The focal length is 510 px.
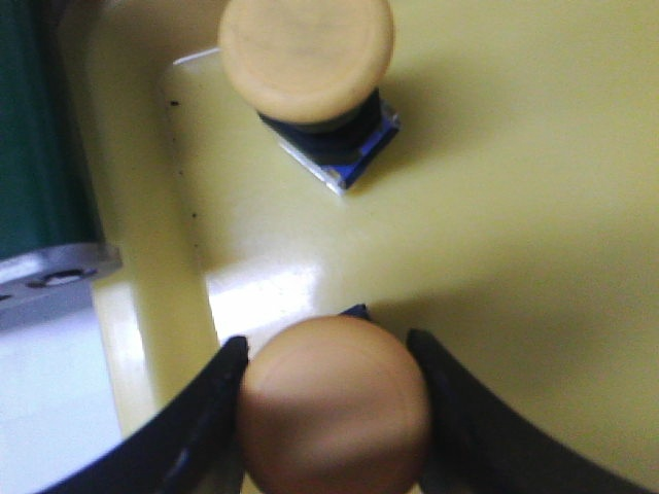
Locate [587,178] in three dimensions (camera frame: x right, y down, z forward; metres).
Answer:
(0.088, -0.019, 0.172)

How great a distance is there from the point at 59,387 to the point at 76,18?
0.125 meters

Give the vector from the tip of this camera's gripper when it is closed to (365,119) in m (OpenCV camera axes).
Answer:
(0.008, -0.064, 0.025)

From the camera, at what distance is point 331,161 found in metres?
0.154

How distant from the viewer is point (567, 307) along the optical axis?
0.553 feet

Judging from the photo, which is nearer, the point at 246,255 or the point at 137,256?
the point at 137,256

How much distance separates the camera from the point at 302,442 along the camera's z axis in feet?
0.294

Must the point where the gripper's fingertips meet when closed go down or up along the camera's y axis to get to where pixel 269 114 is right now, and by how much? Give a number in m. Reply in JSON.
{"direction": "up", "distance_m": 0.058}

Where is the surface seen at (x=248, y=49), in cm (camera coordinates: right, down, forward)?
(-1.7, -4.0, 10.9)

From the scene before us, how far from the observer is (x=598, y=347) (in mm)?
166

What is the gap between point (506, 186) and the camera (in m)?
0.175

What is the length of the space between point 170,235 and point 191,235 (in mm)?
11

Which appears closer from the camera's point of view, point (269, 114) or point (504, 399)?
point (269, 114)

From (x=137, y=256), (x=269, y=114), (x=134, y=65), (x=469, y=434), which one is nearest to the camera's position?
(x=469, y=434)

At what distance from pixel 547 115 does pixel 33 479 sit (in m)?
0.219

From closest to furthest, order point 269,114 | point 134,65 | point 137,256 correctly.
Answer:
1. point 269,114
2. point 137,256
3. point 134,65

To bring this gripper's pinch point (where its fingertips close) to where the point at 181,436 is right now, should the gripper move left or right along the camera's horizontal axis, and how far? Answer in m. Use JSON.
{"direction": "left", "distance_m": 0.024}

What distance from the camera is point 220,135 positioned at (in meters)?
0.187

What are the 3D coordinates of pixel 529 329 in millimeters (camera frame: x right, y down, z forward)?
(67, 31, 169)

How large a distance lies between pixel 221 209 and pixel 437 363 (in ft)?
0.363

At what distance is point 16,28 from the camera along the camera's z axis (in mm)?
126

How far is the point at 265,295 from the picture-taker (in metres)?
0.178

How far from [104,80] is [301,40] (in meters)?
0.084

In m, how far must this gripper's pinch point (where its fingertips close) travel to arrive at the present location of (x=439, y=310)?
0.067

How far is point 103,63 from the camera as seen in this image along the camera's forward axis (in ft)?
0.535

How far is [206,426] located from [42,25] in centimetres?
11.4

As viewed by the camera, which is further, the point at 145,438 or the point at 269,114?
the point at 269,114
